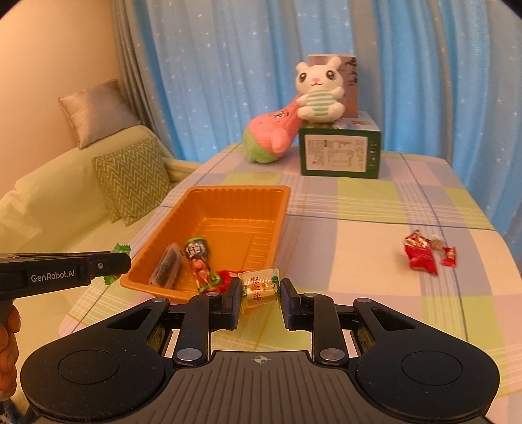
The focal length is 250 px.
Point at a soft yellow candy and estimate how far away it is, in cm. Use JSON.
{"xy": [259, 287], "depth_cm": 13.7}
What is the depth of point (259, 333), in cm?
29.6
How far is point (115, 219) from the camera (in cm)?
119.4
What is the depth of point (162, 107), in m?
1.29
